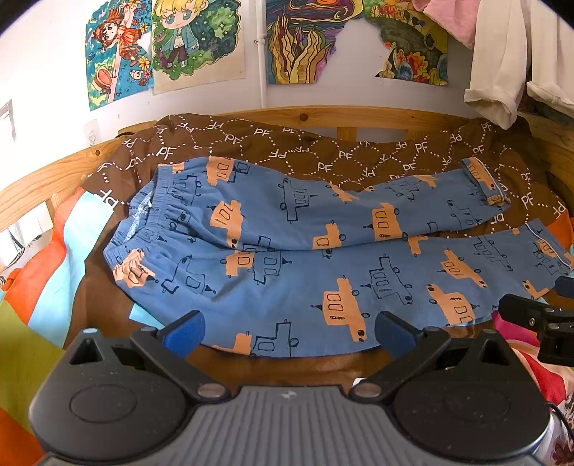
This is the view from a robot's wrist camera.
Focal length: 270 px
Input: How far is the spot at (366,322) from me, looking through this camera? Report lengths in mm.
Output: 251mm
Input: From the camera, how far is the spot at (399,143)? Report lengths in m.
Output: 0.58m
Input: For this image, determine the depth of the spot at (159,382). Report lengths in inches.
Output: 2in
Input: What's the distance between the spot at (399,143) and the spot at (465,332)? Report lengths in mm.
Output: 511mm
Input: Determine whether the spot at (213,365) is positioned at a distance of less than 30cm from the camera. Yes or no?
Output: yes
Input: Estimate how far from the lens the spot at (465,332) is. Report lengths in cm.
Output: 22cm
